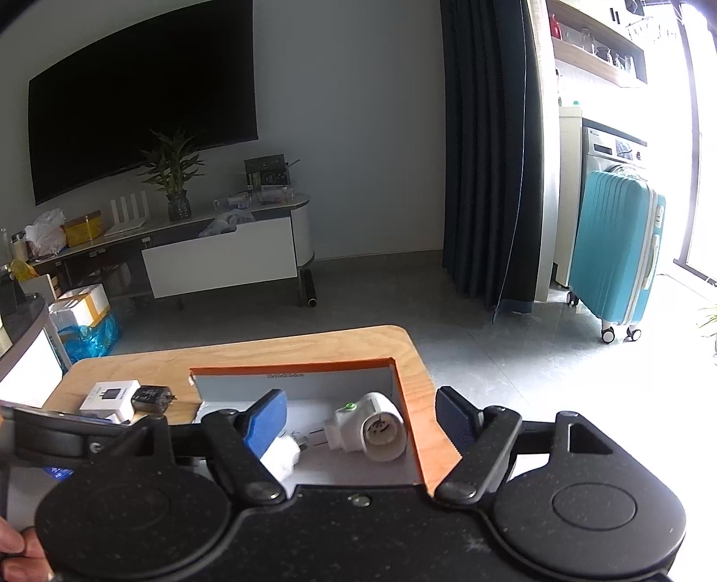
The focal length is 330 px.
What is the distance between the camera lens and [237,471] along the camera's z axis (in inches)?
2.37

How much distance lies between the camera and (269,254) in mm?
1098

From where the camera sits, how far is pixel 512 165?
0.90m

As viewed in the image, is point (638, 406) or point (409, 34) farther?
point (409, 34)

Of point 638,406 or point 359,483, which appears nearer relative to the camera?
point 359,483

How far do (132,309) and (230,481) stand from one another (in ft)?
5.50

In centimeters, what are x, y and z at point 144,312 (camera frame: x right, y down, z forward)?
(-104.7, -0.7, 136.6)

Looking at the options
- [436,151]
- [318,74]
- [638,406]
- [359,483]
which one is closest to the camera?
[359,483]

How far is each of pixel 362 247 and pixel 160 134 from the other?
1053 mm

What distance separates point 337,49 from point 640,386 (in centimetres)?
171.9

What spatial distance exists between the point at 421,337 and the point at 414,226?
0.68 meters

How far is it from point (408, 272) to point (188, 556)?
1558mm

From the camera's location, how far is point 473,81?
942 mm

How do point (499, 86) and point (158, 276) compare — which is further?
point (158, 276)

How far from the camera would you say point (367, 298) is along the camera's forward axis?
1353 mm

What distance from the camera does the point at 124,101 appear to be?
3.195ft

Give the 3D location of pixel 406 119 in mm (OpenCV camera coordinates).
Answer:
(199, -859, 1286)

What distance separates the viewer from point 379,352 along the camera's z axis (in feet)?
1.34

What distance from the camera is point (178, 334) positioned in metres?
1.18

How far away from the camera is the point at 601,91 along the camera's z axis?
133.7 centimetres

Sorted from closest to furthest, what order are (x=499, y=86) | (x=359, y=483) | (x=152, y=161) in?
1. (x=359, y=483)
2. (x=499, y=86)
3. (x=152, y=161)

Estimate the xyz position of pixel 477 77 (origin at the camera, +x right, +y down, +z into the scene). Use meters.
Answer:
(0.417, -0.851, 0.924)

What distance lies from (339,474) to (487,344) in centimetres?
88.2
